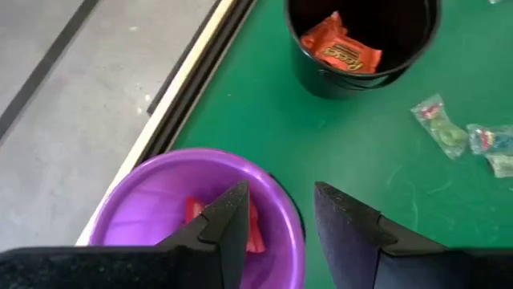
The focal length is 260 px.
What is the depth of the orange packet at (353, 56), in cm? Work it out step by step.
Real size ≈ 7.4 cm
Opposite edges: (319, 43), (376, 66)
Size in the image = √((376 - 319)² + (66 - 43)²) = 61 px
Distance from the camera = focal length × real size / size in the image = 260 × 7.4 / 61 = 31.5 cm
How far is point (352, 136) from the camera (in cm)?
34.0
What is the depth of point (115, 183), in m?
0.335
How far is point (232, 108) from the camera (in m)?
0.351
